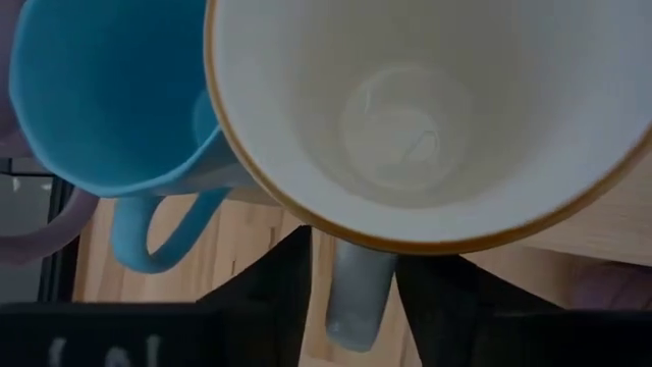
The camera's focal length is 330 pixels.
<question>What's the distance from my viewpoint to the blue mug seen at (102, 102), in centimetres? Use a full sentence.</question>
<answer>In this image, the depth of the blue mug seen at (102, 102) is roughly 12.9 centimetres.</answer>
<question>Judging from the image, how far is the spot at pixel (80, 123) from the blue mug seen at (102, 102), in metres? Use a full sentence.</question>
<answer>The distance from the spot at pixel (80, 123) to the blue mug seen at (102, 102) is 0.013 metres.</answer>
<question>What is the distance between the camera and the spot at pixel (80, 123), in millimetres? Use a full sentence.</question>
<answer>From the viewpoint of this photo, the spot at pixel (80, 123) is 121 millimetres away.</answer>
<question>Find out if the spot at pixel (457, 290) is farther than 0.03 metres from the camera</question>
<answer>Yes.</answer>
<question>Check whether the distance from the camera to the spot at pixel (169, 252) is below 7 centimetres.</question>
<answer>No.</answer>
